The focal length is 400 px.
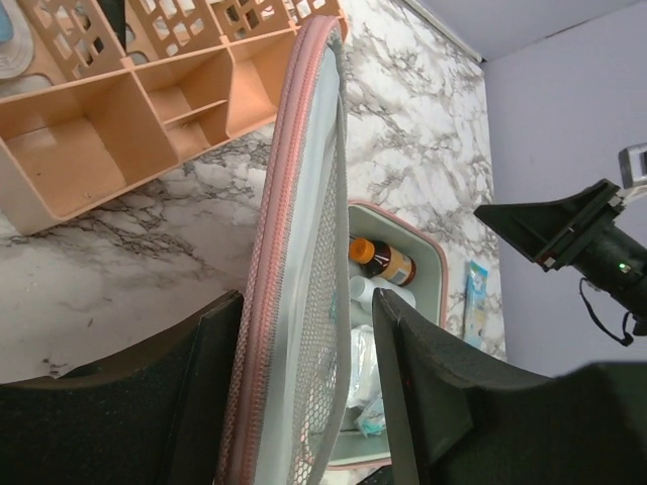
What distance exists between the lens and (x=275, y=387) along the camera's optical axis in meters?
0.112

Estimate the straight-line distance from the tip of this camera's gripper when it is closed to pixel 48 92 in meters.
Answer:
0.180

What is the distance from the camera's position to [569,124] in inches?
32.63

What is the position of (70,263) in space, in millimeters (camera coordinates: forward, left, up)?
(282, 185, -11)

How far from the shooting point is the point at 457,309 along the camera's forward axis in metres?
0.722

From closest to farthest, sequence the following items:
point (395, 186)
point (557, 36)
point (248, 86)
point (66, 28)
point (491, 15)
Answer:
point (66, 28), point (248, 86), point (395, 186), point (491, 15), point (557, 36)

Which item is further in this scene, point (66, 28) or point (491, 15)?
point (491, 15)

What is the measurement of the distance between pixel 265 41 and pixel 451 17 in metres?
0.597

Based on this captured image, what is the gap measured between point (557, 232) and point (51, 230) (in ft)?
1.427

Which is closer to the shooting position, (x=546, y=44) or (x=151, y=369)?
(x=151, y=369)

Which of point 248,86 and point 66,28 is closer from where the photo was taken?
point 66,28

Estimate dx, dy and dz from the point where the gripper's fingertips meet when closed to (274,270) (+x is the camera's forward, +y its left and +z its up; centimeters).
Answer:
(-3.5, 0.8, 1.2)

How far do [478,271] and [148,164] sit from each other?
67.7cm

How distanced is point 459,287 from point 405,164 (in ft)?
0.862

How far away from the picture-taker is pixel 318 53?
126mm

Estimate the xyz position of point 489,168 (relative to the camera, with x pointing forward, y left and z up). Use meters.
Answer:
(0.892, -0.367, 0.180)

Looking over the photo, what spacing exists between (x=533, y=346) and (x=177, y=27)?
89.8cm

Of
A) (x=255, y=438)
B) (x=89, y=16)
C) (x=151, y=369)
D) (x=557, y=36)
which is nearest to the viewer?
(x=151, y=369)

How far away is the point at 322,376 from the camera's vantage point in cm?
18.4

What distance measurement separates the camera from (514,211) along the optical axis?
1.331 ft

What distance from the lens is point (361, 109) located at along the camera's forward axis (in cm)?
55.0

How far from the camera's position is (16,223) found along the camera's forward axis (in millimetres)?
254

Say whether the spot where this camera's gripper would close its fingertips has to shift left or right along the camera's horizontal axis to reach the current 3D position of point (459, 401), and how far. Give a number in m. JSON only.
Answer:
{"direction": "right", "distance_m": 0.027}

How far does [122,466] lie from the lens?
6.3cm

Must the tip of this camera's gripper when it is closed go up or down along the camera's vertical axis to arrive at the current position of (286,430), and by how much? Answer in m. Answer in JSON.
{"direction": "down", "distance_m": 0.037}

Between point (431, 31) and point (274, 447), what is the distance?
0.793 m

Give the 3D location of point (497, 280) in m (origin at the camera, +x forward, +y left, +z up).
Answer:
(0.883, -0.381, -0.073)
